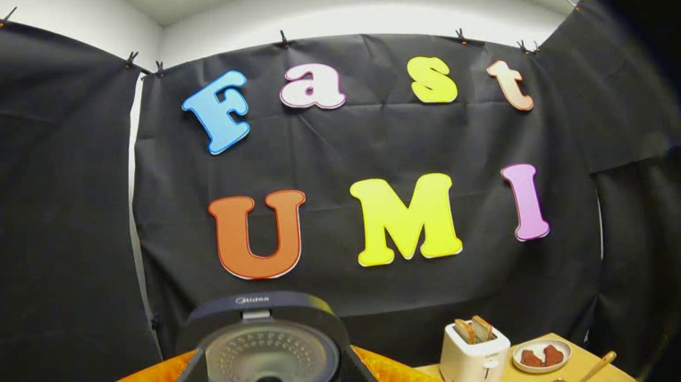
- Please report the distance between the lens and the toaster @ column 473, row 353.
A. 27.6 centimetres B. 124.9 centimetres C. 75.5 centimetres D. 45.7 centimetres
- D. 45.7 centimetres
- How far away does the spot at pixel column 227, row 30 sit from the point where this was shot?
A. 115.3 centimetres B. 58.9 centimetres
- A. 115.3 centimetres
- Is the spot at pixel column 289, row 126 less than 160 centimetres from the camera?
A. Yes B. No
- A. Yes
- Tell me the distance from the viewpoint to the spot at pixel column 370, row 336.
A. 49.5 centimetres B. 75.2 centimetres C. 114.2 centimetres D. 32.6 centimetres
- B. 75.2 centimetres
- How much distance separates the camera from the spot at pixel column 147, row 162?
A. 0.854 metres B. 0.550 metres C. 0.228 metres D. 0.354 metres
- A. 0.854 metres
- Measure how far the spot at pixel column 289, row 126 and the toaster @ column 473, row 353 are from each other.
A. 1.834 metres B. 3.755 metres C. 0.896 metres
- C. 0.896 metres
